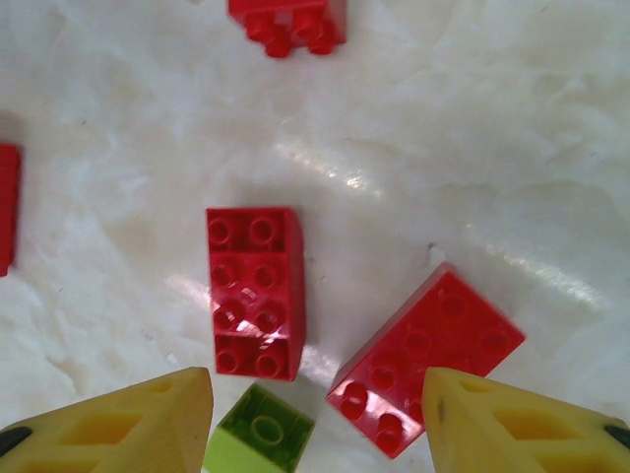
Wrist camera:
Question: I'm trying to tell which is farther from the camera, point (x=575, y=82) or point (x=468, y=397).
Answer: Point (x=575, y=82).

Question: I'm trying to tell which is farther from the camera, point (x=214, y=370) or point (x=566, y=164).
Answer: Point (x=214, y=370).

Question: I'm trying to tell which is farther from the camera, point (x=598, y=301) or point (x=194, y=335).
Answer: Point (x=194, y=335).

